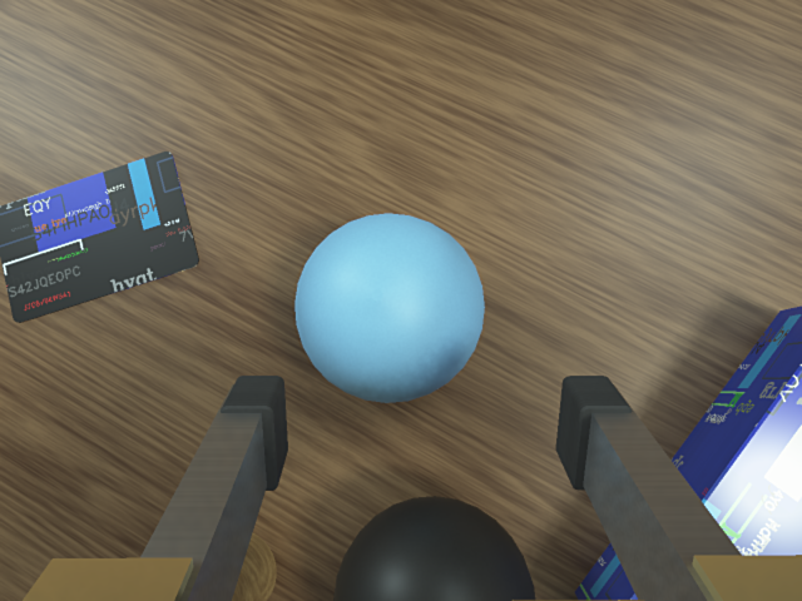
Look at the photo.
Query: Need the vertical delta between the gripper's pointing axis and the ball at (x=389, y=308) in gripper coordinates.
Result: up by 0.3 inches
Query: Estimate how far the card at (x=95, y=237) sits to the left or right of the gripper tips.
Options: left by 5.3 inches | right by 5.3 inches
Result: left by 5.3 inches
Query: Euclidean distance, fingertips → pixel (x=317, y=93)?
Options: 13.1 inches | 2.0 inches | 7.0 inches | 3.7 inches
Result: 7.0 inches
